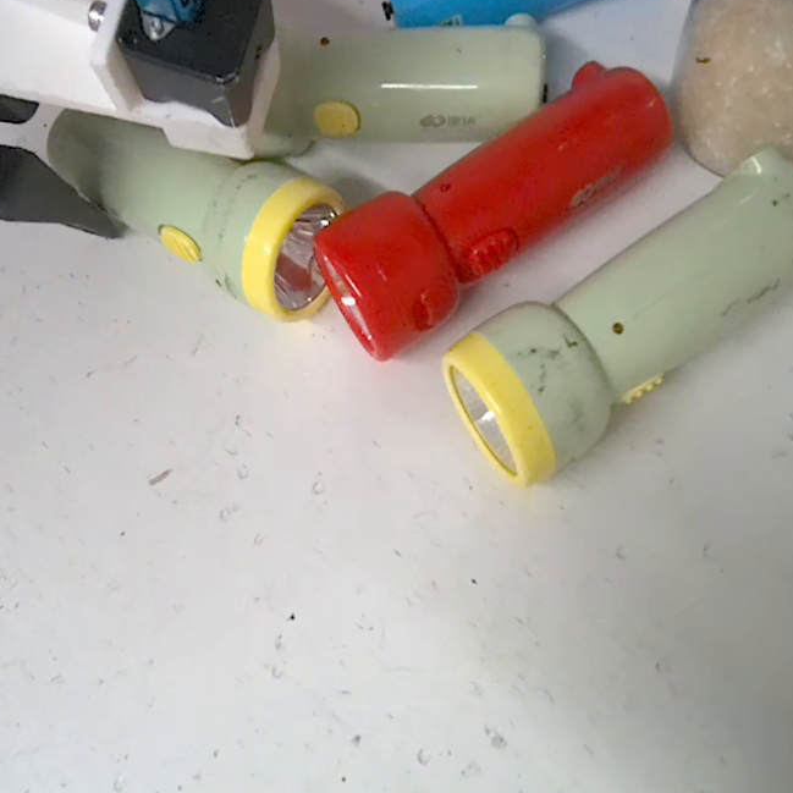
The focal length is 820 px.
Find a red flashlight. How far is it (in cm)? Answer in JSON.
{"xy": [403, 251], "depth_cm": 25.2}
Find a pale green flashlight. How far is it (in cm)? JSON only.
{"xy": [232, 215], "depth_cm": 26.6}
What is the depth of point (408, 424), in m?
0.274
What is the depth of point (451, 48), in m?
0.284
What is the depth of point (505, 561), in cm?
25.2
